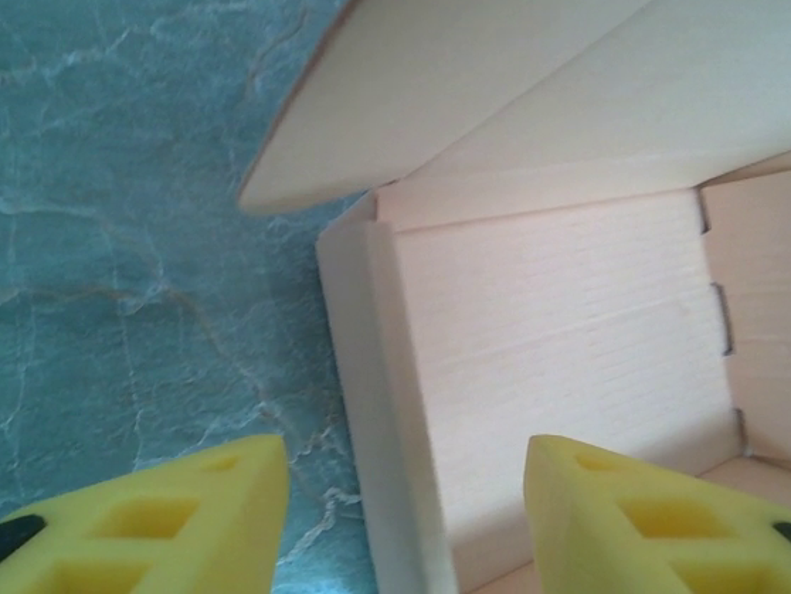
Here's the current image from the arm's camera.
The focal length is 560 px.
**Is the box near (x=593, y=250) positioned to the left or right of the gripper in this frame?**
right

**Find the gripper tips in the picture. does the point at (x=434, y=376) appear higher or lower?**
higher

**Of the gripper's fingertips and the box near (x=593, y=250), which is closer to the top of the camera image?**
the box near (x=593, y=250)

